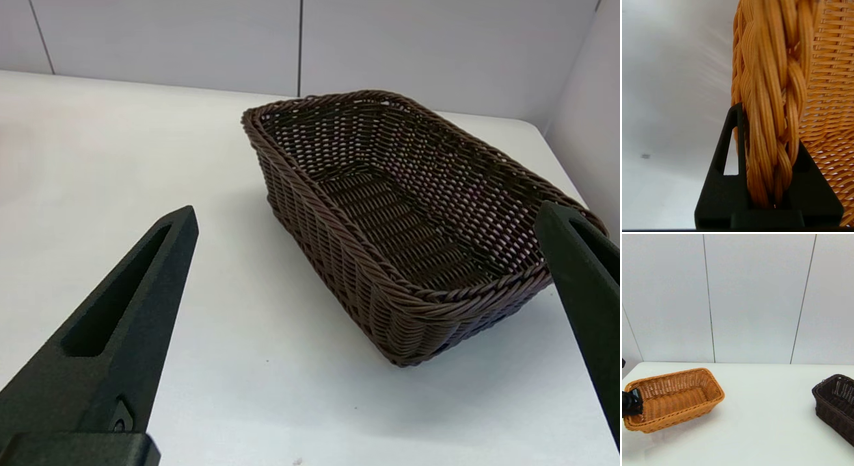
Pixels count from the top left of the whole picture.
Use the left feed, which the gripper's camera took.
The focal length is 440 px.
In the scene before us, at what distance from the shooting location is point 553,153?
1.909 ft

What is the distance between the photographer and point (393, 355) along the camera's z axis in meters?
0.307

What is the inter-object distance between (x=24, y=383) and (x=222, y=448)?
22.9 cm

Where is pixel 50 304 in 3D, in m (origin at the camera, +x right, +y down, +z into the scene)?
(-0.207, 0.057, 0.357)

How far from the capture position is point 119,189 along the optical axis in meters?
0.480

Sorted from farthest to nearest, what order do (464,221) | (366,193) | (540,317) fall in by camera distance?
(366,193)
(464,221)
(540,317)

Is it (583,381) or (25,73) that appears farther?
(25,73)

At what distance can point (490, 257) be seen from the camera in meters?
0.391

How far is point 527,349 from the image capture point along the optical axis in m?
0.333

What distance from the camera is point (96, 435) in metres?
0.062

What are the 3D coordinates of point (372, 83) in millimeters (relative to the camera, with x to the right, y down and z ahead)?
(94, -222, 657)

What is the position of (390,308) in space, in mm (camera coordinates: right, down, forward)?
(50, 47, 272)

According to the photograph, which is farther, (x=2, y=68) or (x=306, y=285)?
(x=2, y=68)

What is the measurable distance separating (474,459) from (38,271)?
370mm

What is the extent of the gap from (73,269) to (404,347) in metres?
0.287

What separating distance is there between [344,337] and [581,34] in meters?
0.541

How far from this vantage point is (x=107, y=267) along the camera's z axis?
0.386 m

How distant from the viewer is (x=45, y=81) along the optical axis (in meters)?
0.688

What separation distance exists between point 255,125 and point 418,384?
0.257 m

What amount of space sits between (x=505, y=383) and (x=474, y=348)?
34mm

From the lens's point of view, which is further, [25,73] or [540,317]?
[25,73]

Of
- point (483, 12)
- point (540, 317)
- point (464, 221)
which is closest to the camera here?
point (540, 317)

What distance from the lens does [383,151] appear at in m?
0.500
